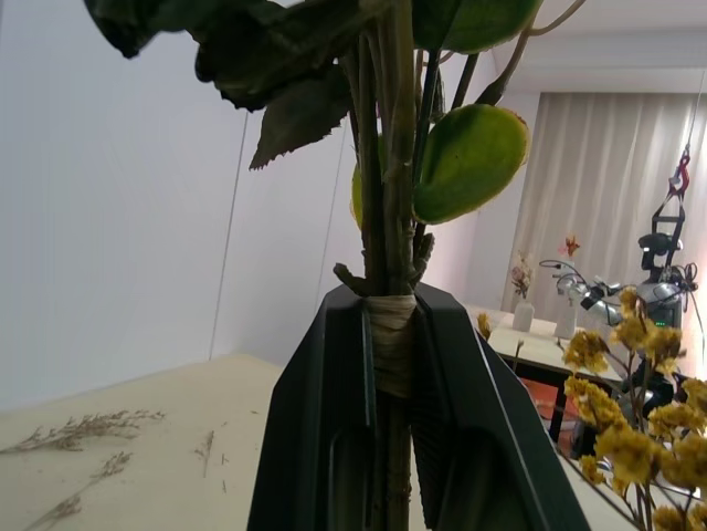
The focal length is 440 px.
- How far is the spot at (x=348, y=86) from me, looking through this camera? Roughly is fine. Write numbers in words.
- three inches
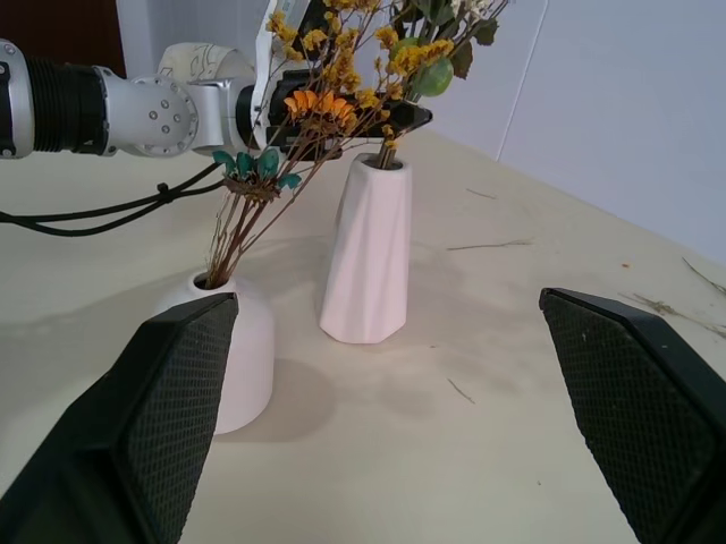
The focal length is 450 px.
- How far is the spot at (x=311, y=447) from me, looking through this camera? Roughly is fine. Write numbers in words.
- eleven inches
